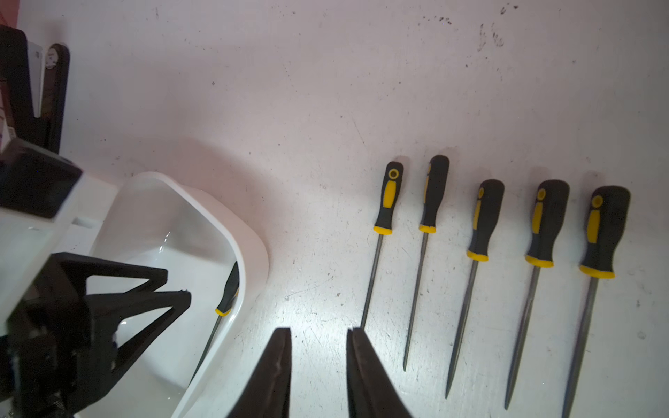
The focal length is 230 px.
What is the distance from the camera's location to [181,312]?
214 mm

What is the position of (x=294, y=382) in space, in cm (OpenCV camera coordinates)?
(-2.9, 16.7, 24.1)

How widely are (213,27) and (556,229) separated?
39.7 cm

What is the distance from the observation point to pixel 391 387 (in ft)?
0.210

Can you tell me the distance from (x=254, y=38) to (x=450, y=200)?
269 millimetres

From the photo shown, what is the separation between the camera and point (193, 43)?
0.967ft

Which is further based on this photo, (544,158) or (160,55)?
(160,55)

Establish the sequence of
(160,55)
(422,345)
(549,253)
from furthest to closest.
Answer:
1. (160,55)
2. (422,345)
3. (549,253)

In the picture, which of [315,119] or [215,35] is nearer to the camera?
[315,119]

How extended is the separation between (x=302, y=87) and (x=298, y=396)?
11.84 inches

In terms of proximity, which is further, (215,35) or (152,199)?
(215,35)

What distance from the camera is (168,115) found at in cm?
30.1

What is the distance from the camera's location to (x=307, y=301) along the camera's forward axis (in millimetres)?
240

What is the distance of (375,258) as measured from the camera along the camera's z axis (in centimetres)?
21.9

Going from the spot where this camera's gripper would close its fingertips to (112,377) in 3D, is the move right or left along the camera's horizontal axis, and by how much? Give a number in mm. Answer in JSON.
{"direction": "left", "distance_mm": 149}

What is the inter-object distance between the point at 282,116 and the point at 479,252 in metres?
0.223

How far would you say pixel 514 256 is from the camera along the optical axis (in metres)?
0.194

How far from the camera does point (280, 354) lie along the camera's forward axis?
7.7cm

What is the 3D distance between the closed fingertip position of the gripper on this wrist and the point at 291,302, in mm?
159

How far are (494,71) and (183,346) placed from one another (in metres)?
0.419

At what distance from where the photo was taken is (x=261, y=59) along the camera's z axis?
0.267 m

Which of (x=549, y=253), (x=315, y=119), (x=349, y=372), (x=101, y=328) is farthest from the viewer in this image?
(x=315, y=119)

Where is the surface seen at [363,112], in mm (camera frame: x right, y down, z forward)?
(40, -89, 233)

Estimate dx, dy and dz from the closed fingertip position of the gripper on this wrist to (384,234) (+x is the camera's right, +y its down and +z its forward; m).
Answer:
(0.055, -0.028, 0.119)

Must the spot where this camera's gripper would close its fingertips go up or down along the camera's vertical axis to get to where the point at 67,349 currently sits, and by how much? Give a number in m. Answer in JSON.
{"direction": "down", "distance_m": 0.031}

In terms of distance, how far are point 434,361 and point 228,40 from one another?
38.6cm

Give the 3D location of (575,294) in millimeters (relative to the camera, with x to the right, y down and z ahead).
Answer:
(197, 63, 182)
